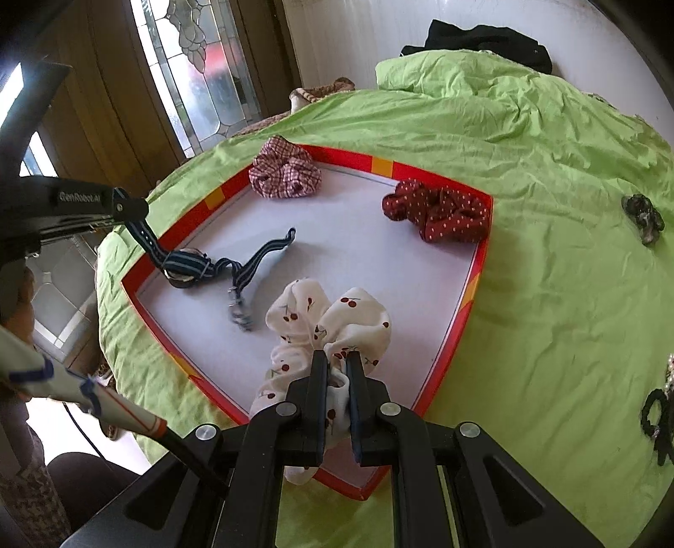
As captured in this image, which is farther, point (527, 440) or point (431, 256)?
point (431, 256)

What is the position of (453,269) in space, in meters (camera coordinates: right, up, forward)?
(0.095, 0.015, 0.186)

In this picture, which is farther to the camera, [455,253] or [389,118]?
[389,118]

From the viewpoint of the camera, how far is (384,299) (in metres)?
0.18

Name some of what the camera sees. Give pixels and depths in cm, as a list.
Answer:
- striped strap (235, 263): 19.2 cm
- cherry scrunchie (332, 314): 12.6 cm
- red tray (456, 330): 13.6 cm

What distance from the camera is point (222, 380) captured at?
0.15 m

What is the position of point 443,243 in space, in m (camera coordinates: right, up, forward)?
(0.094, 0.039, 0.203)

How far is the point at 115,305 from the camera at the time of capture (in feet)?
0.71

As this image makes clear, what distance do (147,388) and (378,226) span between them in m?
0.24

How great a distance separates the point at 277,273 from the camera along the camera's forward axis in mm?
201

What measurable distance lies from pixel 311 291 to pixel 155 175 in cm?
90.3

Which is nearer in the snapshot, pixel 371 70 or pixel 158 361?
pixel 158 361

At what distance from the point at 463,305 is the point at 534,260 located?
11.1cm

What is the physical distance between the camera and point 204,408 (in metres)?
0.14

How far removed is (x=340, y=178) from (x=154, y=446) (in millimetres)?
318

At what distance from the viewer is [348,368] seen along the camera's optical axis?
0.346 ft

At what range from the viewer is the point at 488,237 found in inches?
6.74

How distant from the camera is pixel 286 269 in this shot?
0.20 m
